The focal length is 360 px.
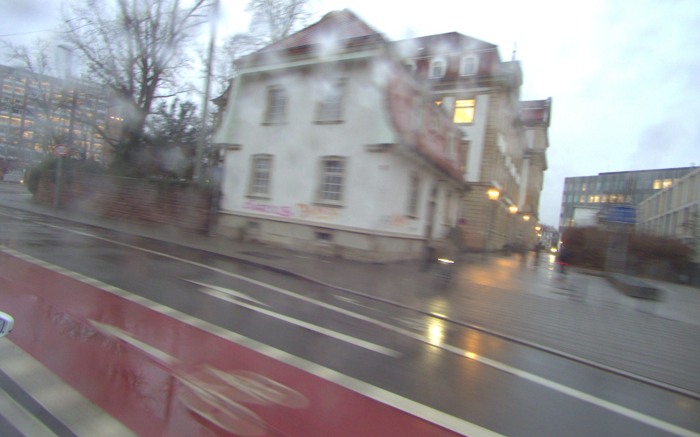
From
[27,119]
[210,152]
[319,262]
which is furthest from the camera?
[210,152]

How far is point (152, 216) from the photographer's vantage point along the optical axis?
1895cm

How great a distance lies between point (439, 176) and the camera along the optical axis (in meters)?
18.6

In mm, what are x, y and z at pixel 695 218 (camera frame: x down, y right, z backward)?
(-1080, 40748, -42629)

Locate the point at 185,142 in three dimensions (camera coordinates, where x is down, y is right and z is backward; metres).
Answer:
(-5.30, -10.75, -23.19)

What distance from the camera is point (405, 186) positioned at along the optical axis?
14989 millimetres

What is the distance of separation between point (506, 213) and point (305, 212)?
3778cm

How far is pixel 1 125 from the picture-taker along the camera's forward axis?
17710mm

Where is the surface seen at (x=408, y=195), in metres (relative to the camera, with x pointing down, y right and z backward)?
(-1.35, 2.44, -15.34)

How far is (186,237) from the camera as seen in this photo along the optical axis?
15.4 metres

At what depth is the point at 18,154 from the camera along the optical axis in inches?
719

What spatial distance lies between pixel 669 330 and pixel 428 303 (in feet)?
17.3

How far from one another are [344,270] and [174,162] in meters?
14.9

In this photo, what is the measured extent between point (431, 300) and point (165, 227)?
15.0m

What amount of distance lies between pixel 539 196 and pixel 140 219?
194 ft

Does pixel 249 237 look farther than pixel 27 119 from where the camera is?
No

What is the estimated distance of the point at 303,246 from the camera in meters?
14.9

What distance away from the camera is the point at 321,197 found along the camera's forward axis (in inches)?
583

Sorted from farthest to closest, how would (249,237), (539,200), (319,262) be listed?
(539,200) > (249,237) > (319,262)

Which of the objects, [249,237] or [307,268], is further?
[249,237]

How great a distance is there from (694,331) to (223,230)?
16.8 metres

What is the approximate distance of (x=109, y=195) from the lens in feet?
69.1

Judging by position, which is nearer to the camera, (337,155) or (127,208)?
(337,155)
